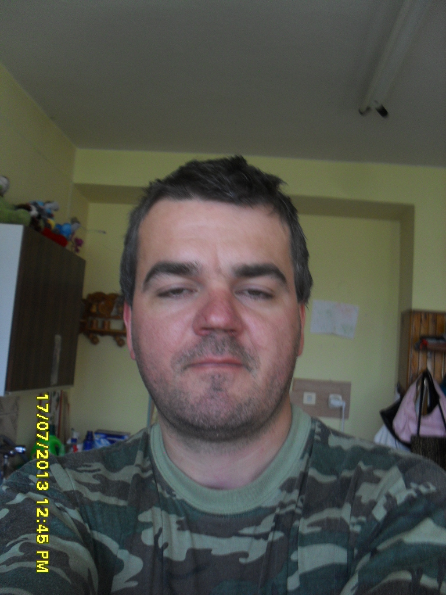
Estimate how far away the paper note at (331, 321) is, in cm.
396.8
